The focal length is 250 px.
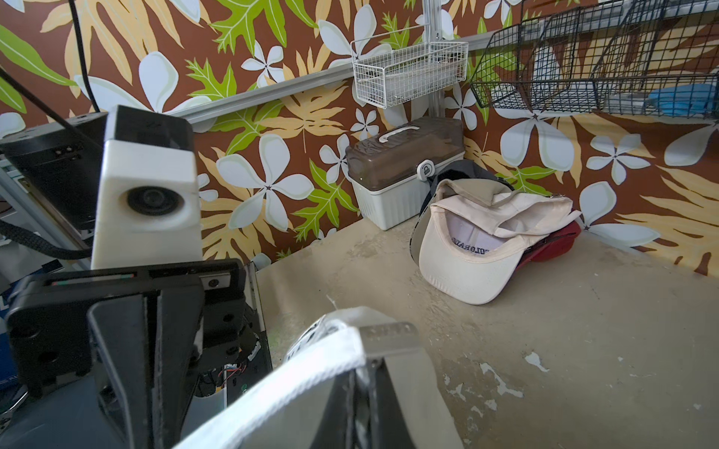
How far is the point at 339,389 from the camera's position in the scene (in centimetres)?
7.4

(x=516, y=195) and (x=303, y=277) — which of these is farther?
(x=303, y=277)

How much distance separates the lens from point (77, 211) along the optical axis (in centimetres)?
16.7

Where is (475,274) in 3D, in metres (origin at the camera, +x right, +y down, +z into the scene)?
(0.230, 0.091, 0.490)

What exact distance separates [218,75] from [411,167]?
510 mm

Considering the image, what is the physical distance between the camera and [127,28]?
0.478 m

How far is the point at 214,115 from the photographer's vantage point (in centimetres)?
56.8

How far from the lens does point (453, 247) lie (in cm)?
52.6

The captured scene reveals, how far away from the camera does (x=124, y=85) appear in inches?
19.82

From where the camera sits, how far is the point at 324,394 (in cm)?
11.1

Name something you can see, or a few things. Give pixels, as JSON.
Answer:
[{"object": "grey metal buckle", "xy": [388, 338]}]

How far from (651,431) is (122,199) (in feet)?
1.781

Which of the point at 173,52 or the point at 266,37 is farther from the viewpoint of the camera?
the point at 266,37

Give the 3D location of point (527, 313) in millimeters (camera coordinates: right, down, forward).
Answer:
(303, 149, 449)

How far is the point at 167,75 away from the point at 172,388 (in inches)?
24.99

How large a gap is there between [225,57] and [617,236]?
0.941m

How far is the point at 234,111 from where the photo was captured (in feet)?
1.913

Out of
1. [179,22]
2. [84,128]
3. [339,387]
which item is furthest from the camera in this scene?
[179,22]
